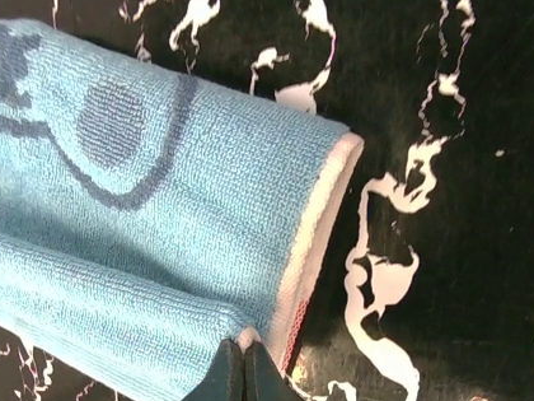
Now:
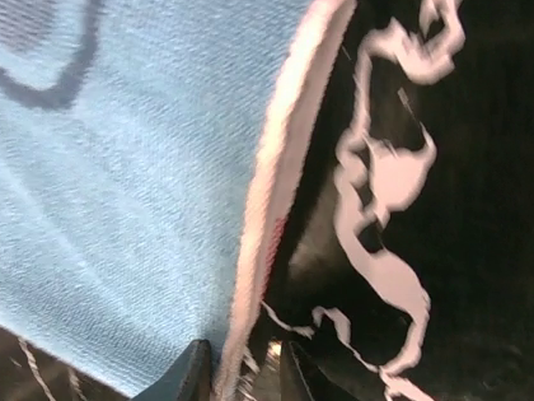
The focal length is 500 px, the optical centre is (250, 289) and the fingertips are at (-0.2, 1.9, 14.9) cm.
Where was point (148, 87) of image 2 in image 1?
[209, 196]
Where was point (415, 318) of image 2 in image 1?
[409, 391]
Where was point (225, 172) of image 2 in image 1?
[265, 261]
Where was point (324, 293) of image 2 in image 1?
[337, 370]
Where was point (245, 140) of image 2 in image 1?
[282, 237]
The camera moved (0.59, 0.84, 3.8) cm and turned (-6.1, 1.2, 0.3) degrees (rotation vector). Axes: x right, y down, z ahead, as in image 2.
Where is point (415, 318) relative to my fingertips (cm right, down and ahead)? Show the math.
Match in image 1: (409, 391)
Lens distortion: small
Corrected for the turn = (409, 391) rotated by (6.1, -1.2, -0.3) degrees = (396, 335)
Parallax in x = 396 - 415 = -19 px
Pixels from centre = 396 - 250 = 146 px
Depth = (focal length * move right - pixels from centre * move ahead) / parallax = (500 * 0.59 - 146 * 3.8) / (-19) = (295 - 554.8) / (-19) = -259.8 / (-19) = 13.7 cm
Right of the camera = (x - centre x) * depth / focal length = (415 - 250) * 13.7 / 500 = 4.5 cm
Down from the camera = (y - centre y) * depth / focal length = (318 - 289) * 13.7 / 500 = 0.8 cm
Offset = (right, down, depth) - fingertips = (4.5, 0.8, 13.7) - (-0.2, 1.9, 14.9) = (4.7, -1.1, -1.2) cm
If I closed now, would that point be between the fingertips? maybe
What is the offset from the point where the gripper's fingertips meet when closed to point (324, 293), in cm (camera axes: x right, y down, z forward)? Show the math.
Match in image 1: (337, 370)
Lens distortion: small
Corrected for the turn = (337, 370) rotated by (6.1, -1.2, -0.3) degrees = (326, 315)
Parallax in y = 315 - 293 = 22 px
Pixels from centre = 315 - 289 = 26 px
Depth = (focal length * move down - pixels from centre * move ahead) / parallax = (500 * 0.84 - 26 * 3.8) / 22 = (420 - 98.8) / 22 = 321.2 / 22 = 14.6 cm
Right of the camera = (x - centre x) * depth / focal length = (324 - 250) * 14.6 / 500 = 2.2 cm
Down from the camera = (y - centre y) * depth / focal length = (293 - 289) * 14.6 / 500 = 0.1 cm
Offset = (right, down, depth) - fingertips = (2.2, 0.1, 14.6) - (-0.2, 1.9, 14.9) = (2.4, -1.8, -0.3) cm
If I closed now, would that point be between the fingertips? maybe
